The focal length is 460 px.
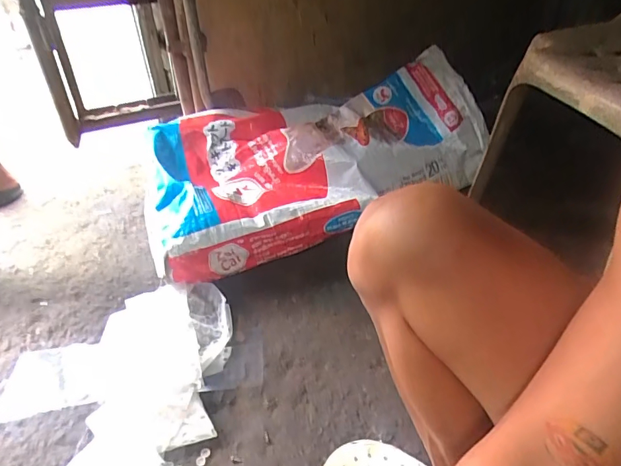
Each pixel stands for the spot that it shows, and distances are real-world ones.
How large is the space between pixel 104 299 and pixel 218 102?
53.3 cm

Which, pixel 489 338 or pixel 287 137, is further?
pixel 287 137

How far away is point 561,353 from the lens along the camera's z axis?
31.3 cm

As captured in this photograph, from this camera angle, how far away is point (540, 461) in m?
0.31

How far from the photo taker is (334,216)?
3.071ft

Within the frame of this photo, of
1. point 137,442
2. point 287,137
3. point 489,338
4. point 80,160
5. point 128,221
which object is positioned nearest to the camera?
point 489,338

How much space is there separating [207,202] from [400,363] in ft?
1.93

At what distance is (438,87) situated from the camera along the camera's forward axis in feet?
3.31

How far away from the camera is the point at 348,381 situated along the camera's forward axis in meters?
0.77

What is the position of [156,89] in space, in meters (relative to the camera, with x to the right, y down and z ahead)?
(-0.542, -0.504, 1.618)

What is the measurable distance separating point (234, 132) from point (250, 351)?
50.1 cm

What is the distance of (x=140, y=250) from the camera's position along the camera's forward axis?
1.02 metres

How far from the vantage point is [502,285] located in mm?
356

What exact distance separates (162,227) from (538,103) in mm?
897

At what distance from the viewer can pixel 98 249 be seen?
1024 millimetres

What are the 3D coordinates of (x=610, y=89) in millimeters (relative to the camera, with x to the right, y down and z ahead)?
(420, -201, 643)

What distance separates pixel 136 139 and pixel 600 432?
1.21 meters

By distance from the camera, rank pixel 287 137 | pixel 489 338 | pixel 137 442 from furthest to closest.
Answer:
pixel 287 137 → pixel 137 442 → pixel 489 338

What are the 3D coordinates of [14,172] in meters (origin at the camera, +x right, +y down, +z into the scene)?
(-0.807, -0.166, 1.258)

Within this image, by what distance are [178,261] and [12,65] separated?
2.494ft

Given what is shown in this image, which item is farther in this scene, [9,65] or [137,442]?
[9,65]

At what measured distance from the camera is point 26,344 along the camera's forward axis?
852 mm
